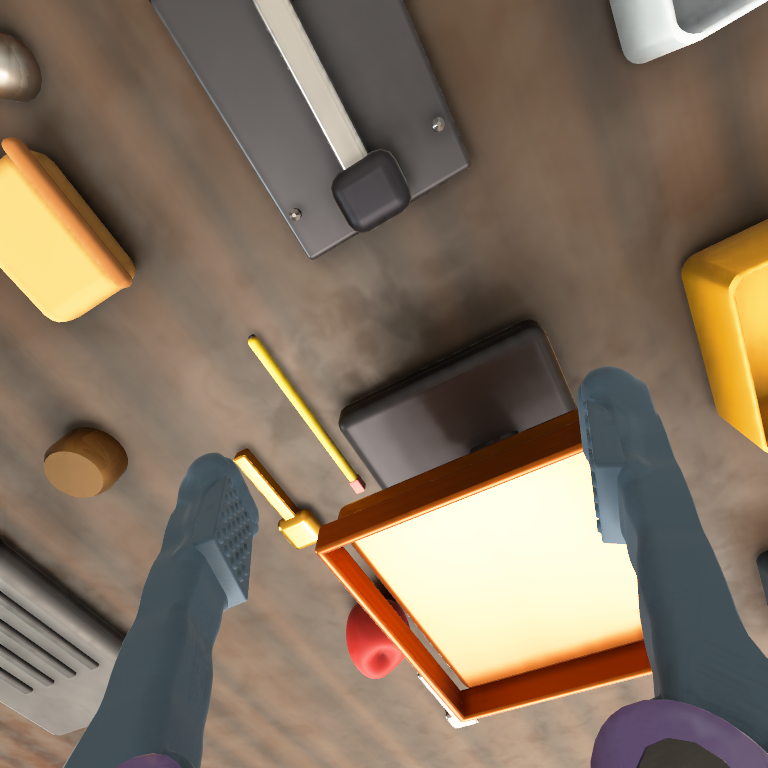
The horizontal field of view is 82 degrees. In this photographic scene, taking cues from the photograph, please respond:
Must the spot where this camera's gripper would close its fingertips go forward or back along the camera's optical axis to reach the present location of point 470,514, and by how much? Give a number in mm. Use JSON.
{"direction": "forward", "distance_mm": 50}

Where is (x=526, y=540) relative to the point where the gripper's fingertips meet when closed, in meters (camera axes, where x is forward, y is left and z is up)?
(0.056, -0.056, -0.047)

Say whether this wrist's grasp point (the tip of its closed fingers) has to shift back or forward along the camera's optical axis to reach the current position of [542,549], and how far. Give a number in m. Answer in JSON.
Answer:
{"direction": "forward", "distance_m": 0.058}

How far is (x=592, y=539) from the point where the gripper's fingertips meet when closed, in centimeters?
11.0

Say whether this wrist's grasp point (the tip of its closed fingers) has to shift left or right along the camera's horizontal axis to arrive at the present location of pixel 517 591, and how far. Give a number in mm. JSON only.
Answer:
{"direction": "right", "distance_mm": 56}

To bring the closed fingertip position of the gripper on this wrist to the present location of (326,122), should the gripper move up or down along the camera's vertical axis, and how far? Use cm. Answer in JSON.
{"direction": "up", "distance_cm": 13.7}

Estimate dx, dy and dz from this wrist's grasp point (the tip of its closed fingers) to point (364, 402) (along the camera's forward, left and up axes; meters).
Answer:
(0.147, 0.019, 0.009)

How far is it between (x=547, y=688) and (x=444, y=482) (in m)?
0.14

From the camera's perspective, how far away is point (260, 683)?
17.74 inches

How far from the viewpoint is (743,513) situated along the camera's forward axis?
33.1 cm

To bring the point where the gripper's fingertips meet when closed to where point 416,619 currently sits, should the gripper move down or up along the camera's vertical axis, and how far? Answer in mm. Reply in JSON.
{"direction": "down", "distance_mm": 96}

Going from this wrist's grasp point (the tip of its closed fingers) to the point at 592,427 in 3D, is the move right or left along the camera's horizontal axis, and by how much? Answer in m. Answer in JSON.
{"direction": "right", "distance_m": 0.042}

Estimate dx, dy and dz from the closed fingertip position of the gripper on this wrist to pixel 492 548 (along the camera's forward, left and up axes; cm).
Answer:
(5.9, -4.1, -5.2)

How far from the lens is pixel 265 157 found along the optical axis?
223mm

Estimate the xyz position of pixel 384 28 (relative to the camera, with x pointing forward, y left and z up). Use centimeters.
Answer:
(19.8, 0.0, 16.1)

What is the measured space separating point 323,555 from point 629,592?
0.14m

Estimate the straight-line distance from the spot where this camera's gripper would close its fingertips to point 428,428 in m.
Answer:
0.14

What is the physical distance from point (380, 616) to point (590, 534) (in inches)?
3.92

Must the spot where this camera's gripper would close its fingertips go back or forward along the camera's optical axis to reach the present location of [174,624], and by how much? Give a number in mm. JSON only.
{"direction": "back", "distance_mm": 51}

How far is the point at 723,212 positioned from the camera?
9.35 inches
